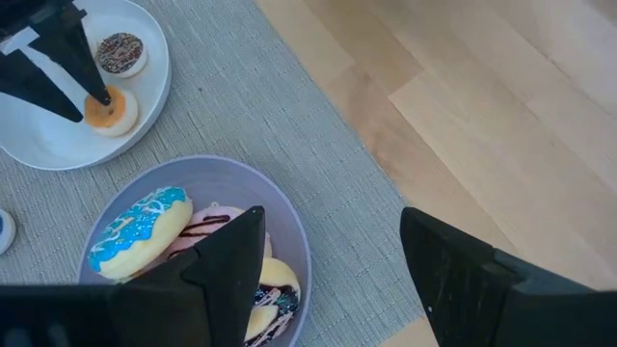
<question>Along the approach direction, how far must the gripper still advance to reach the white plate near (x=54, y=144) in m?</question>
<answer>0.220</answer>
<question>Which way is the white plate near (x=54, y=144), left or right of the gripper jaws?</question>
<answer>left</answer>
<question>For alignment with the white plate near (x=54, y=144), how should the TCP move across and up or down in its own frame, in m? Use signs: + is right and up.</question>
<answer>-0.279, -0.029</answer>
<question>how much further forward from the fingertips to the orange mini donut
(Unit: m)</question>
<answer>0.208</answer>
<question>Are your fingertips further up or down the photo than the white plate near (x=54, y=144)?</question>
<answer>down</answer>
